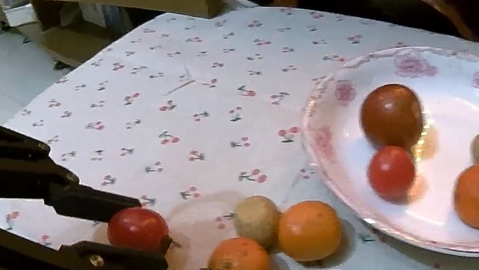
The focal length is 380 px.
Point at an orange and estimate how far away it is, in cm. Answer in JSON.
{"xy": [308, 226], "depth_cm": 18.6}
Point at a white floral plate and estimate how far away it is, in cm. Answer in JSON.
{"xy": [467, 96], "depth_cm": 25.5}
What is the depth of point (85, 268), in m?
0.144
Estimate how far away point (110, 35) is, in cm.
72.2
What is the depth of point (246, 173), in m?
0.248
